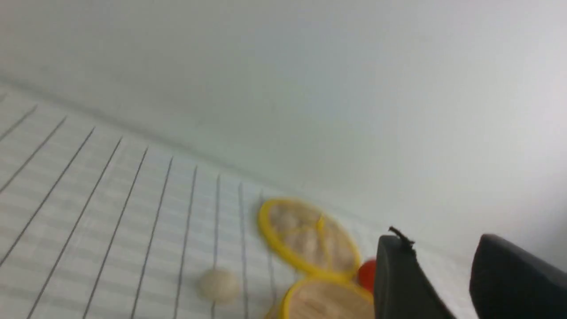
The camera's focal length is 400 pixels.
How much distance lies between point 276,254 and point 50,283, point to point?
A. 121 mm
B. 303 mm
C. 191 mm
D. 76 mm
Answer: B.
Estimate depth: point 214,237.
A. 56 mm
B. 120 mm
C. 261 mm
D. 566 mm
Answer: D.
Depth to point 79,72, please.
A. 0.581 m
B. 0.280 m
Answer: A.
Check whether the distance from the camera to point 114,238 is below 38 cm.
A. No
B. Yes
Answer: A.
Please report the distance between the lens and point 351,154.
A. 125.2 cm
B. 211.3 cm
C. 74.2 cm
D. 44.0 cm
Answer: C.
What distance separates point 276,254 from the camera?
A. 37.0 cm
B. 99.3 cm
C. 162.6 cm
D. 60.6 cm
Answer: D.
